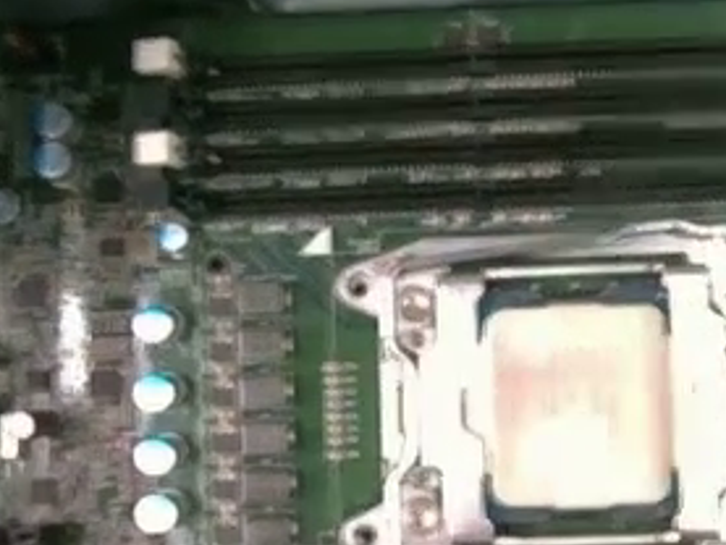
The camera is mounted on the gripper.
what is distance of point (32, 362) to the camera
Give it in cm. around 23.8cm
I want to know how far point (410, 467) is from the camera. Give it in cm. around 22.5cm
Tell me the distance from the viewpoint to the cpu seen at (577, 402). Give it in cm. around 22.0cm
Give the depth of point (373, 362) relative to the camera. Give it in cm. around 23.1cm
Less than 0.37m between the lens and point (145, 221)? yep
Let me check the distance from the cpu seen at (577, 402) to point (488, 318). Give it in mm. around 26mm
